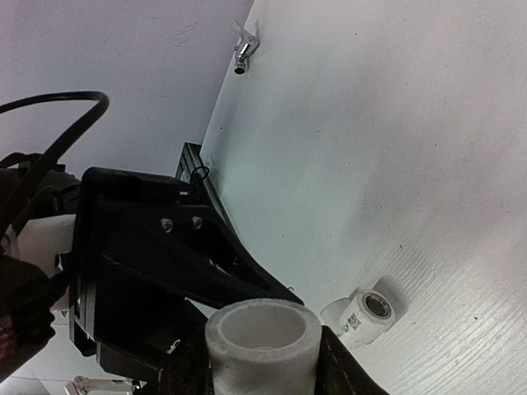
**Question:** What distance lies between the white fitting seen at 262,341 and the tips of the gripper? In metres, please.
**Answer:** About 0.008 metres.

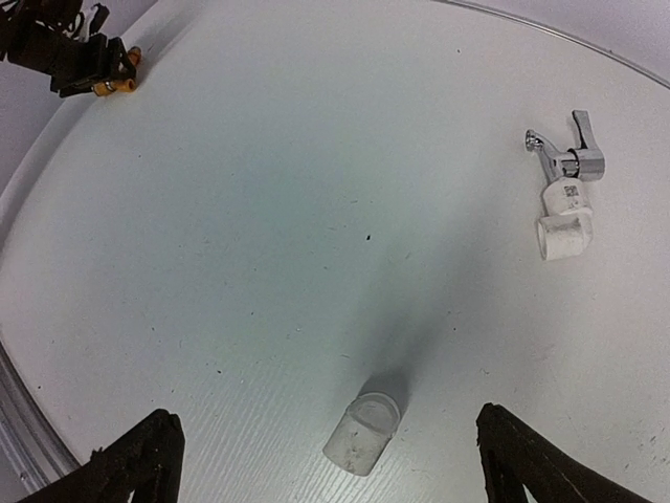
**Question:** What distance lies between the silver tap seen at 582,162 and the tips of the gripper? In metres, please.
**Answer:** About 0.295 metres.

